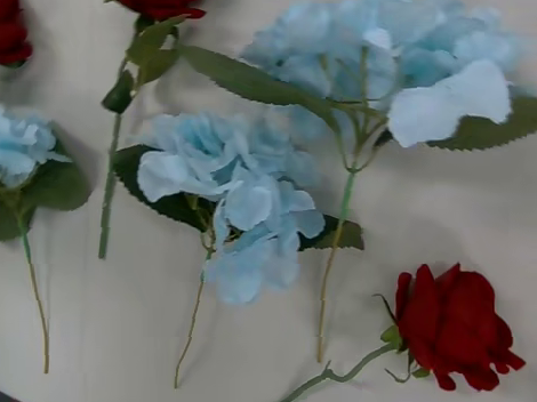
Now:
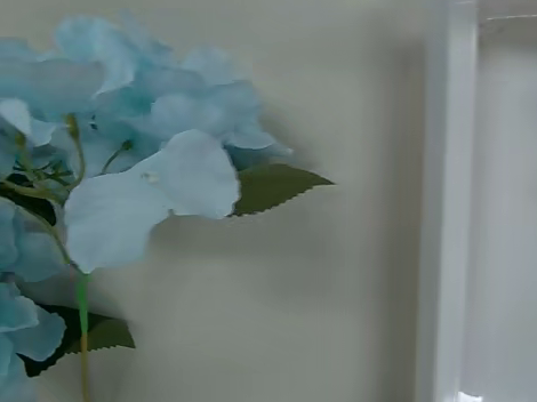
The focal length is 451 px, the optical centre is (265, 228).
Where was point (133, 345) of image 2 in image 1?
[362, 248]
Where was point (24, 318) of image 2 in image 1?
[304, 204]
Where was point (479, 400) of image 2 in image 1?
out of view
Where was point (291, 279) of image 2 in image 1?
[511, 206]
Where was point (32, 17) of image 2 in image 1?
out of view
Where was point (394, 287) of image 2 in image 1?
out of view
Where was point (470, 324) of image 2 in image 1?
out of view
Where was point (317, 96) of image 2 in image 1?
out of view
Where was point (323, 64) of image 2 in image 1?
out of view
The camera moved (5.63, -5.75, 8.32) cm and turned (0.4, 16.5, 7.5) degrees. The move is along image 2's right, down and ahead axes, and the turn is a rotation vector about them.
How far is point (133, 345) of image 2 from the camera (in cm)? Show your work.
Same point in image 1: (362, 248)
Lens distortion: small
Without the rotation = (362, 248) rotated by (-0.4, -16.5, -7.5) degrees = (233, 247)
Parallax in x = 233 - 133 = 100 px
Pixels from centre = 233 - 265 = -32 px
Depth = (focal length × move right - pixels from centre × move ahead) / parallax = (451 × 5.63 - (-32) × 8.32) / 100 = (2539.13 - (-266.24)) / 100 = 2805.37 / 100 = 28.1 cm
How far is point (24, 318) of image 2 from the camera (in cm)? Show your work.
Same point in image 1: (304, 204)
Lens distortion: small
Without the rotation = (304, 204) rotated by (-0.4, -16.5, -7.5) degrees = (170, 210)
Parallax in x = 170 - 24 = 146 px
Pixels from centre = 170 - 265 = -95 px
Depth = (focal length × move right - pixels from centre × move ahead) / parallax = (451 × 5.63 - (-95) × 8.32) / 146 = (2539.13 - (-790.4)) / 146 = 3329.53 / 146 = 22.8 cm
